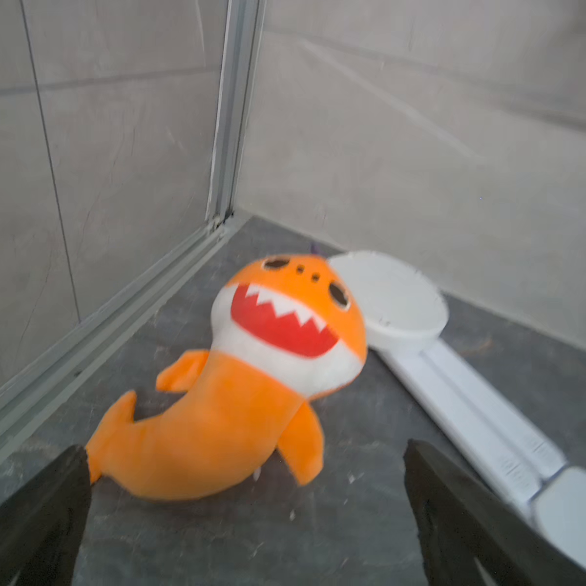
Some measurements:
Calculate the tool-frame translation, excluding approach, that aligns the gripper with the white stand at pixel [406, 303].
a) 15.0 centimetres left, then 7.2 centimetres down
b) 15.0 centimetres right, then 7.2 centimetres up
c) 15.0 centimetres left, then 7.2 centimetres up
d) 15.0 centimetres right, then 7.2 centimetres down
d) 15.0 centimetres right, then 7.2 centimetres down
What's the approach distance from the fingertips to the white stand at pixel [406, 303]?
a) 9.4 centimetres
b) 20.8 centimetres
b) 20.8 centimetres
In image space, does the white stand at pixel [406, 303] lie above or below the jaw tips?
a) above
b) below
a) above
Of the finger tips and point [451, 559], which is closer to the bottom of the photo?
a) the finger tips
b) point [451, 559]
b) point [451, 559]
